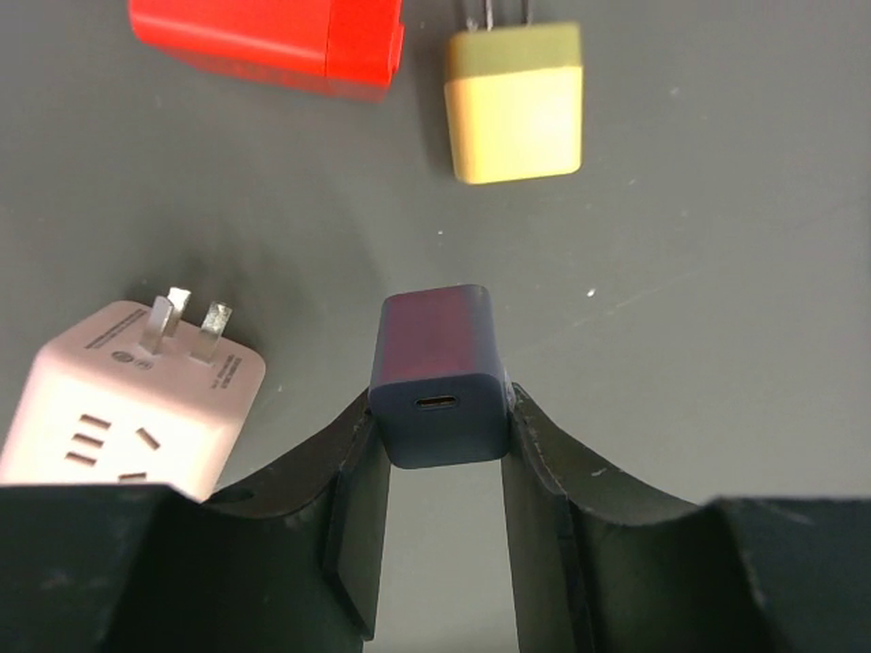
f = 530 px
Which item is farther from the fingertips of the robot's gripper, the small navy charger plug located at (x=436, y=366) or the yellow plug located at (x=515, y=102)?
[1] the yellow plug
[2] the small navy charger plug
[1] the yellow plug
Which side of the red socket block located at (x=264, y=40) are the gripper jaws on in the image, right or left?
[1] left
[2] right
[2] right
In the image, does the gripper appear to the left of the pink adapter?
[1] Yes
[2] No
[2] No
